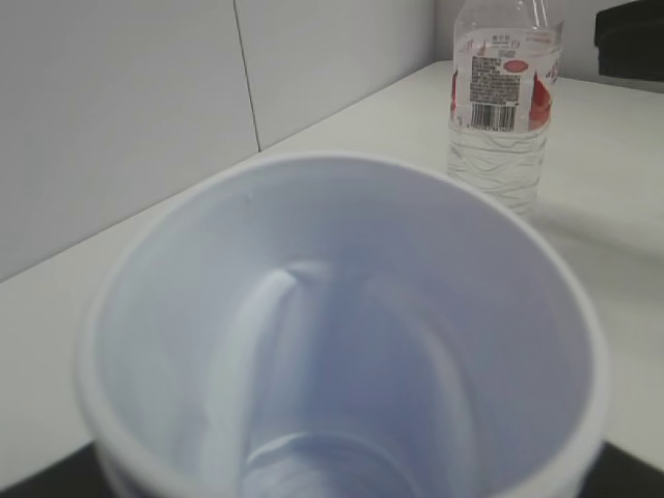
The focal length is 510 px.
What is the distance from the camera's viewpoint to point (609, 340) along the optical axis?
0.319 metres

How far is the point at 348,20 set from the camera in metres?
0.590

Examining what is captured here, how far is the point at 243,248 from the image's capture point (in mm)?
109

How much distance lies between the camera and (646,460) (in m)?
0.255

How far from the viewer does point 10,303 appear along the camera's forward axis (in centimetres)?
37.8

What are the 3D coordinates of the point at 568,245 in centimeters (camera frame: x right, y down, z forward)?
(18.3, 1.0, 40.0)

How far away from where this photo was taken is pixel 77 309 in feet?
1.208

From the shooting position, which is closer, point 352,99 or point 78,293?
point 78,293

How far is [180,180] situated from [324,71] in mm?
216

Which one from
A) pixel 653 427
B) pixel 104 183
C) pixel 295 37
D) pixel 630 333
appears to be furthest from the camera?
pixel 295 37

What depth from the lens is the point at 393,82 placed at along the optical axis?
715 mm

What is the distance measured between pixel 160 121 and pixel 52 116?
0.090m

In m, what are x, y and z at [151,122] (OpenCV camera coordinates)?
(-0.156, -0.095, 0.443)

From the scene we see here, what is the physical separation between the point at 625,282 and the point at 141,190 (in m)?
0.397

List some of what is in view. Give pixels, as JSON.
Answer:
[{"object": "cup", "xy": [342, 312]}]

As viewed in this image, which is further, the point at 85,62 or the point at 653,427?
the point at 85,62

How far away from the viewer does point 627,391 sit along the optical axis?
0.288 meters

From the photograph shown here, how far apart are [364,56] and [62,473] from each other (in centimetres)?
62.9
